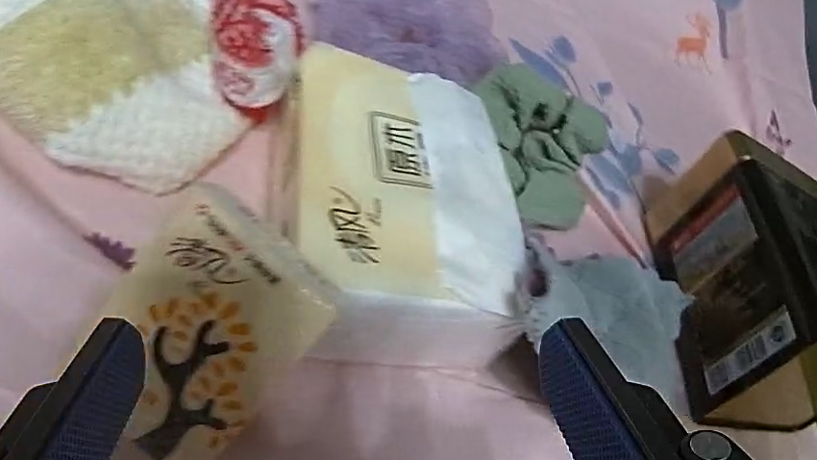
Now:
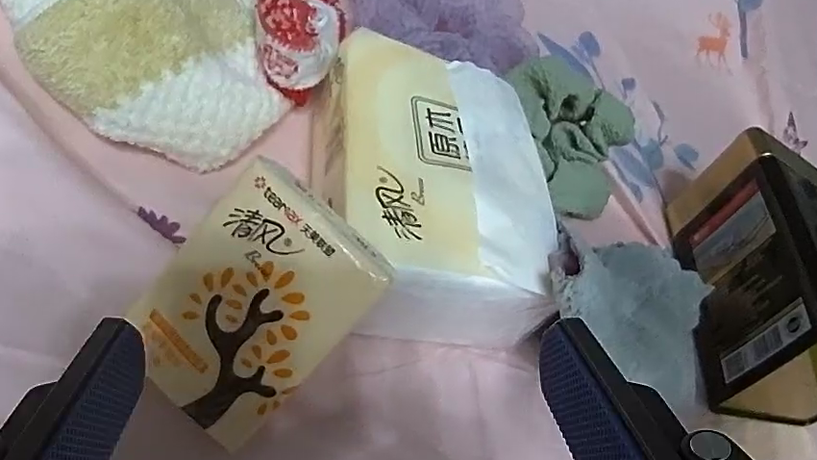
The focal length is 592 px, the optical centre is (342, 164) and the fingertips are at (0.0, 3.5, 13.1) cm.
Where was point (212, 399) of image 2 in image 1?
[163, 432]
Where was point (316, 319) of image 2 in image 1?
[263, 350]
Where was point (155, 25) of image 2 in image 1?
[104, 46]
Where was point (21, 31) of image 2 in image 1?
out of view
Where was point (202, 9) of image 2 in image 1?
[155, 26]
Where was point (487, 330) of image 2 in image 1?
[453, 351]
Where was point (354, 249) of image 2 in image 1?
[300, 277]
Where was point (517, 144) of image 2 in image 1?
[482, 158]
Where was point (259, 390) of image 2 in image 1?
[209, 422]
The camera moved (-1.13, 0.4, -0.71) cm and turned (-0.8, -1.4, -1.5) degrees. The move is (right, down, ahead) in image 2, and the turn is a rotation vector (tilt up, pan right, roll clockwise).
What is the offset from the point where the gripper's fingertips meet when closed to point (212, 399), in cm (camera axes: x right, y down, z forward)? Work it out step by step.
Same point in image 1: (163, 432)
Lens distortion: too large to triangulate
Depth ≈ 15.8 cm
Right of the camera ≈ -3.7 cm
Down from the camera ≈ 6.8 cm
From the fingertips = (right, down, depth) - fingertips = (-3.7, 6.8, 15.8) - (0.0, 3.5, 13.1) = (-3.7, 3.3, 2.7) cm
Would closing now pinch that exact spot? no
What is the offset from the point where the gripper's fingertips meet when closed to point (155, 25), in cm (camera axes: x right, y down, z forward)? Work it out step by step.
Same point in image 1: (104, 46)
Lens distortion: too large to triangulate
Depth ≈ 21.5 cm
Right of the camera ≈ -7.2 cm
Down from the camera ≈ -5.3 cm
From the fingertips = (right, down, depth) - fingertips = (-7.2, -5.3, 21.5) - (0.0, 3.5, 13.1) = (-7.2, -8.8, 8.4) cm
Would closing now pinch that exact spot? no
